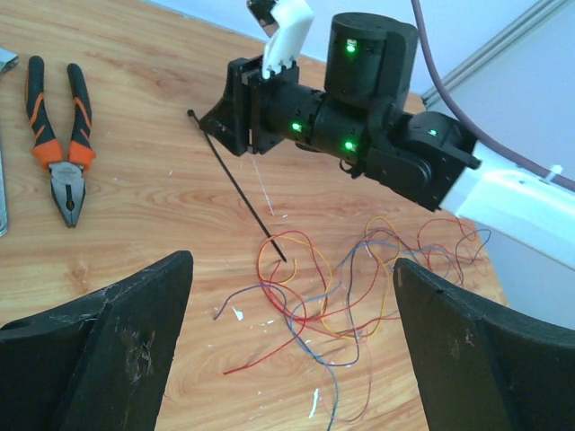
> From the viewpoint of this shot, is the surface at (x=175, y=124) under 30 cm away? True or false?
False
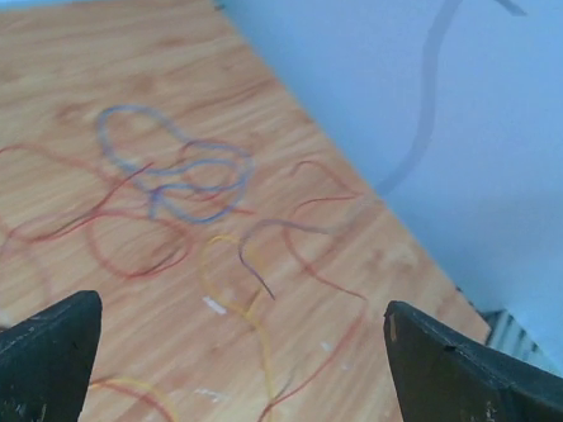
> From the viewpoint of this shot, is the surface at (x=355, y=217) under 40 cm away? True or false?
False
